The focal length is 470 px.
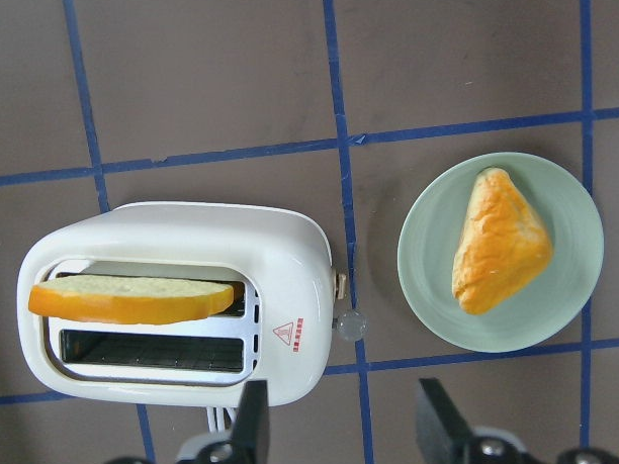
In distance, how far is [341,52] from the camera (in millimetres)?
443

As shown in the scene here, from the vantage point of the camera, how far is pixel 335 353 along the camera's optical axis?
498 mm

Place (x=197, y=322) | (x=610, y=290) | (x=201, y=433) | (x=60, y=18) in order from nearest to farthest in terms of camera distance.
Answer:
(x=197, y=322) → (x=60, y=18) → (x=610, y=290) → (x=201, y=433)

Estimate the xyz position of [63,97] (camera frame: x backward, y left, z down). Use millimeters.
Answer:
(-454, 240, -131)

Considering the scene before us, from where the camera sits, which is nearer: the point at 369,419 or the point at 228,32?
the point at 228,32

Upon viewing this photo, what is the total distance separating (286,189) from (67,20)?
261mm

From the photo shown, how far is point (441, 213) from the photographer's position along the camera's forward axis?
0.464 metres

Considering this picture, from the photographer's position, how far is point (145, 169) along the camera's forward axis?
0.466 meters

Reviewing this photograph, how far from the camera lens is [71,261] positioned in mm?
320

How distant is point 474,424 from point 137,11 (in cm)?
54.8

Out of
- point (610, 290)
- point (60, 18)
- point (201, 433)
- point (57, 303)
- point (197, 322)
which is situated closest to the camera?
point (57, 303)

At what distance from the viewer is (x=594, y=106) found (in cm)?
44.9

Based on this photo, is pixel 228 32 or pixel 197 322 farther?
pixel 228 32

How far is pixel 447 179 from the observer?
1.475 feet

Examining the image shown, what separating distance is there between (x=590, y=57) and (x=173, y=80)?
1.305ft

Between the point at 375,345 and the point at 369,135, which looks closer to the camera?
the point at 369,135

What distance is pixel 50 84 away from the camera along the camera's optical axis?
0.452 m

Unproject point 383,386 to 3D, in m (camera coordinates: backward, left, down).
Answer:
(-0.506, -0.080, 0.168)

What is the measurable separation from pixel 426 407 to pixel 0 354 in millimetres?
532

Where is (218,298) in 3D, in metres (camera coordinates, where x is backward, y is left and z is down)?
(-0.292, 0.056, 0.042)

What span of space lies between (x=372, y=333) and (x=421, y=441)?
35.0 centimetres

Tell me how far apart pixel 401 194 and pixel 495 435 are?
367 millimetres

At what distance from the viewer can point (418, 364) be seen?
500 mm
